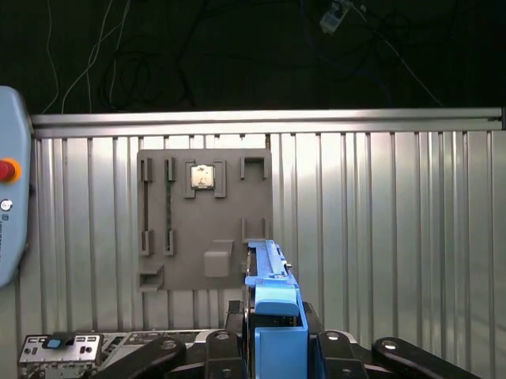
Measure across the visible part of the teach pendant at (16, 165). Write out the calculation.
Real span ≈ 27.1 cm
Endpoints: (16, 91), (16, 273)
Apparent span = 273 − 91 = 182 px
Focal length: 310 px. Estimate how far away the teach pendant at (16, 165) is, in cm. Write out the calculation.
Depth = focal length × real span ÷ apparent span = 310 × 27.1 ÷ 182 = 46.2 cm
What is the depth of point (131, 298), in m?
0.490
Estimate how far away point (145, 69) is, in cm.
131.9
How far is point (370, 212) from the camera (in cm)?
49.7
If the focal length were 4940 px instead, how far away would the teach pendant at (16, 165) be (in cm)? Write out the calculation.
Depth = focal length × real span ÷ apparent span = 4940 × 27.1 ÷ 182 = 735.6 cm
